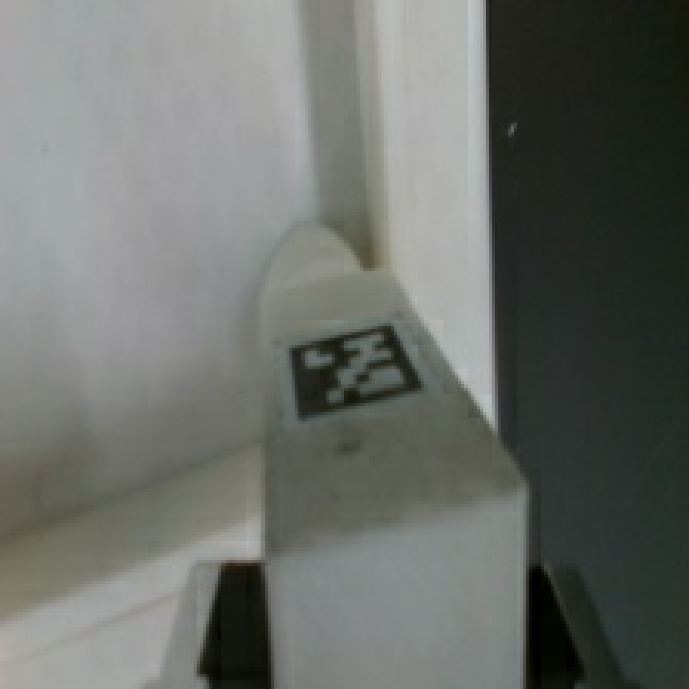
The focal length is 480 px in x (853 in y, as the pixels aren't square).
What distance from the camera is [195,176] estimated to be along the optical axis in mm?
137

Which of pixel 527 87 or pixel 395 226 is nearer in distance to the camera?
pixel 395 226

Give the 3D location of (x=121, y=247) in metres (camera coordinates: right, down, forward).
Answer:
(-0.063, -0.014, 0.136)

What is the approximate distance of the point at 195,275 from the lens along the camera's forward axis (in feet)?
0.461

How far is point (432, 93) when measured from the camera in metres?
0.118

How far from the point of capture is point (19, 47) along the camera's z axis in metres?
0.123

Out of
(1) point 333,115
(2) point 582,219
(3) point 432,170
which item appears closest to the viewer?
(3) point 432,170

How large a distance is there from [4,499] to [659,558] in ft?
0.770

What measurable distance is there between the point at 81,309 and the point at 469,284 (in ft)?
0.350

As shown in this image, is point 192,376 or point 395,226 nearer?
point 395,226

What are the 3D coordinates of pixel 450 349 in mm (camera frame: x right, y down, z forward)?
(27, 2, 130)

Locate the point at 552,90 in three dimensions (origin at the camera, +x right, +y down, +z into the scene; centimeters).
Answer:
(6.4, -4.4, 15.5)

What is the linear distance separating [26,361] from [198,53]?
6.8cm

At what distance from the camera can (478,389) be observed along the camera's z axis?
134mm

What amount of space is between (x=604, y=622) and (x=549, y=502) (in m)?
0.045

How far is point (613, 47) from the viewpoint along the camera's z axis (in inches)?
6.17

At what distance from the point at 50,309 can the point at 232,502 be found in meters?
0.060

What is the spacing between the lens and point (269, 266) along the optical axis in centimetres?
14.4

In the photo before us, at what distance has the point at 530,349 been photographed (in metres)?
0.170

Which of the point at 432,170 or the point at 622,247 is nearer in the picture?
the point at 432,170

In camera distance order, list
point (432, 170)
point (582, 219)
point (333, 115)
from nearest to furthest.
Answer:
point (432, 170) < point (333, 115) < point (582, 219)

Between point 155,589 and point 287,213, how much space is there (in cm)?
6.7

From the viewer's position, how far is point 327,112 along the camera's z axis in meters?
0.141
